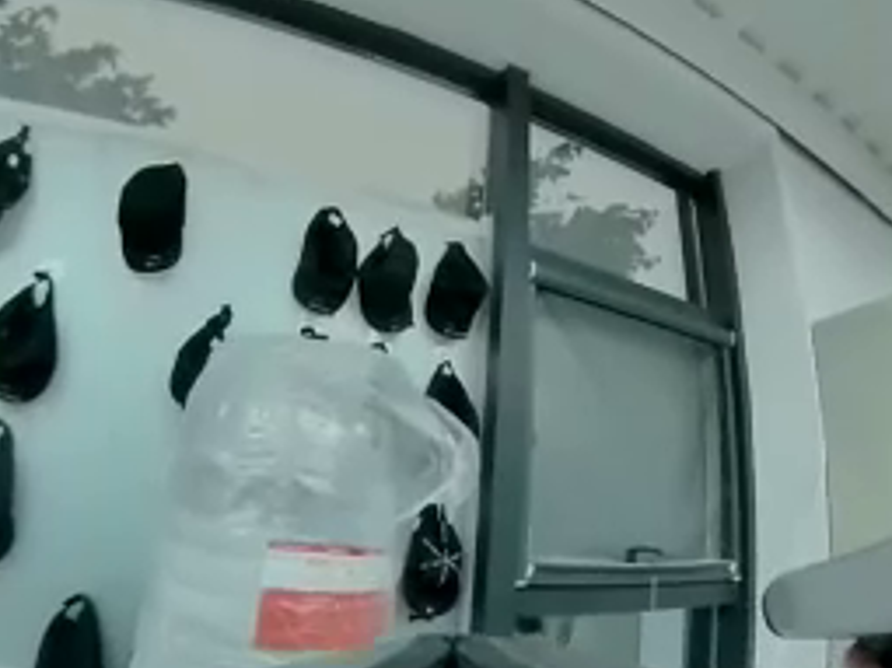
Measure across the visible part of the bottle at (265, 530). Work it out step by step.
Actual size: about 23.7 cm
Edge pixels: (169, 510), (401, 560)
Size in the image = sqrt((401 - 169)^2 + (560 - 510)^2) = 237 px
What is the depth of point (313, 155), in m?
1.279
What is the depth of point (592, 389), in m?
1.404
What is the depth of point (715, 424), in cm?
159.3
